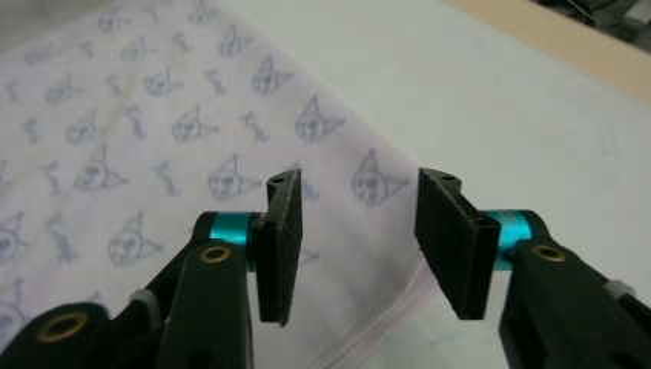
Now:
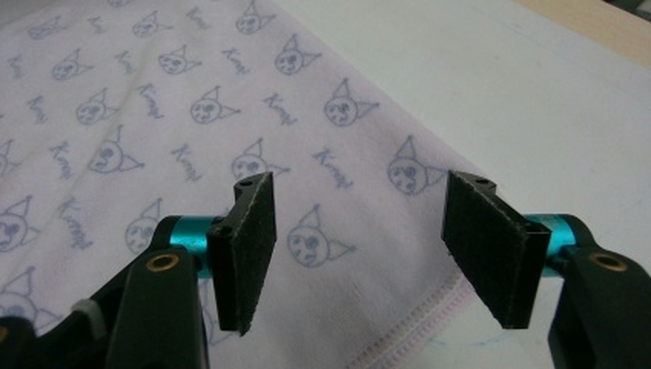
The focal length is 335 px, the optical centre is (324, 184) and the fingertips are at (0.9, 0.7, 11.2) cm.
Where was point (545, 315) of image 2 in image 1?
[496, 307]
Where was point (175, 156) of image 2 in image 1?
[157, 172]
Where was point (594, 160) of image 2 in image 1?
[547, 168]
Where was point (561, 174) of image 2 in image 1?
[515, 182]
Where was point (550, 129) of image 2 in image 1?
[506, 140]
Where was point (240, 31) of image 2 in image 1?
[220, 53]
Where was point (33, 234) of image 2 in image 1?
[23, 248]
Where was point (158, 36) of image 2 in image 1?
[145, 59]
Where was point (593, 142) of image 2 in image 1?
[546, 151]
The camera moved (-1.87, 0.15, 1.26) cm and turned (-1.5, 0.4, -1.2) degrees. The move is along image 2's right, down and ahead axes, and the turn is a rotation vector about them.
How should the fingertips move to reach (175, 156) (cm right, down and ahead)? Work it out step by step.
In image 1: (157, 172)
Lens distortion: small
Corrected for the turn = (157, 172) rotated by (1.5, -0.4, 1.2) degrees = (154, 160)
Disparity in x = 154 - 175 = -21 px
Pixels from centre = 154 - 324 = -170 px
Depth = (focal length * move right - pixels from centre * move ahead) / disparity = (335 * (-1.87) - (-170) * 1.26) / (-21) = (-626.45 - (-214.2)) / (-21) = -412.25 / (-21) = 19.6 cm
Right of the camera = (x - centre x) * depth / focal length = (175 - 324) * 19.6 / 335 = -8.7 cm
Down from the camera = (y - centre y) * depth / focal length = (156 - 184) * 19.6 / 335 = -1.6 cm
Offset = (right, down, depth) - fingertips = (-8.7, -1.6, 19.6) - (0.9, 0.7, 11.2) = (-9.6, -2.3, 8.4) cm
Between the fingers? no
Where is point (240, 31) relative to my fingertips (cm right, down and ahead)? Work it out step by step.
In image 1: (220, 53)
Lens distortion: small
Corrected for the turn = (220, 53) rotated by (1.5, -0.4, 1.2) degrees = (219, 40)
Disparity in x = 219 - 240 = -21 px
Pixels from centre = 219 - 324 = -105 px
Depth = (focal length * move right - pixels from centre * move ahead) / disparity = (335 * (-1.87) - (-105) * 1.26) / (-21) = (-626.45 - (-132.3)) / (-21) = -494.15 / (-21) = 23.5 cm
Right of the camera = (x - centre x) * depth / focal length = (240 - 324) * 23.5 / 335 = -5.9 cm
Down from the camera = (y - centre y) * depth / focal length = (31 - 184) * 23.5 / 335 = -10.7 cm
Offset = (right, down, depth) - fingertips = (-5.9, -10.7, 23.5) - (0.9, 0.7, 11.2) = (-6.8, -11.4, 12.3) cm
Between the fingers? no
